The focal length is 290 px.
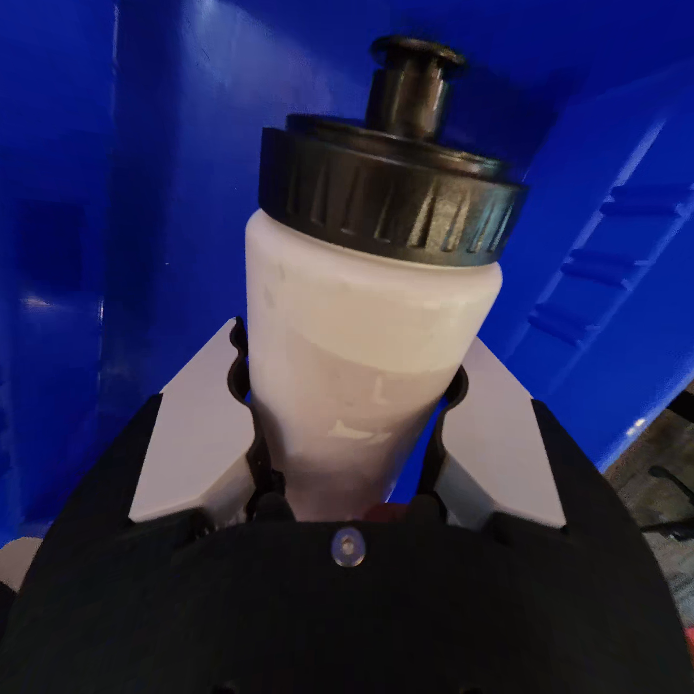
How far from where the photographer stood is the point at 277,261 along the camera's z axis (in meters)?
0.061

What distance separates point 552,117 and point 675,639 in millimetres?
183

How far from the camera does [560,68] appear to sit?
115 mm

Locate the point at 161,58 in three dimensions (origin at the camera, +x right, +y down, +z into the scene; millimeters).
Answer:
(-72, -113, 113)

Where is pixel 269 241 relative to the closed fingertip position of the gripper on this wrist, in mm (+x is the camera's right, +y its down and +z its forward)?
(-17, -8, -91)

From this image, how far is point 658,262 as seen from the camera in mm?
90

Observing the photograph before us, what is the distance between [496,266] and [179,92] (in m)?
0.142

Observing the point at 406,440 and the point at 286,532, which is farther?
the point at 406,440

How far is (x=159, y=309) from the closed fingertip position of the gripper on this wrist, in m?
0.100

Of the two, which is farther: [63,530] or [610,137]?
[610,137]

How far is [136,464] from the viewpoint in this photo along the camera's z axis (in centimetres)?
6.7

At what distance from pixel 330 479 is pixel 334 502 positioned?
0.016 m

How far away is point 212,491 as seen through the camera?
0.062 metres

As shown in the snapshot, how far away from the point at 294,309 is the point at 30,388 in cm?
13.8

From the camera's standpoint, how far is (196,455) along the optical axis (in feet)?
0.226

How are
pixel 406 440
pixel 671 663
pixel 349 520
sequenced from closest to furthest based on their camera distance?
1. pixel 671 663
2. pixel 406 440
3. pixel 349 520

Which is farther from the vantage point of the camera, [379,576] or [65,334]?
[65,334]

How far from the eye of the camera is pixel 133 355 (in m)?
0.162

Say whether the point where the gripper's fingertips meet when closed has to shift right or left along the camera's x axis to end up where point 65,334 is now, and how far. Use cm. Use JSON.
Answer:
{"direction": "left", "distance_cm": 12.8}

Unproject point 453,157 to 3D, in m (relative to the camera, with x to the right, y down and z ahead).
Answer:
(0.019, -0.034, 0.053)

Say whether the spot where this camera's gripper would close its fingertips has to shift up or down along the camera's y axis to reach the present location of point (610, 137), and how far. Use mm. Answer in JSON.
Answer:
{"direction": "up", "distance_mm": 66}

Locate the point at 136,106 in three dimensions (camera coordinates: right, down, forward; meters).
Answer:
(-0.086, -0.098, 0.119)

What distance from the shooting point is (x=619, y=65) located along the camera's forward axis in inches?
4.15

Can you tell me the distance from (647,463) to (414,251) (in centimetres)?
211.6

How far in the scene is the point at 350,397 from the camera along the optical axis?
0.074m

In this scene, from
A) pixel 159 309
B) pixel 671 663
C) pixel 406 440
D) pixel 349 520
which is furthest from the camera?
pixel 159 309

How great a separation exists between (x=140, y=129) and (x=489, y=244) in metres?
0.149
